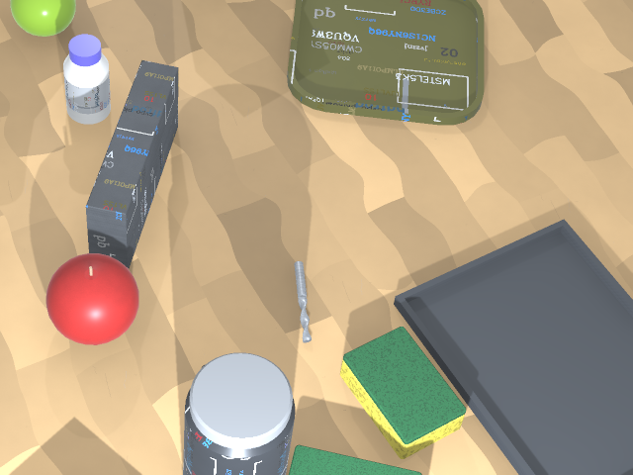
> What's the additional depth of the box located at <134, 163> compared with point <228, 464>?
0.19 m
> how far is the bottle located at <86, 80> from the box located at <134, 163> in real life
0.13 m
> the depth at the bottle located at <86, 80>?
1.29 m
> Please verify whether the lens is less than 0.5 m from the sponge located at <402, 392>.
nope
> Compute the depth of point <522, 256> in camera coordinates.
1.28 m
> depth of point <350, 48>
1.43 m
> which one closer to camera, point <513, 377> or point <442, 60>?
point <513, 377>
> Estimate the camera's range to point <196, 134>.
1.34 m
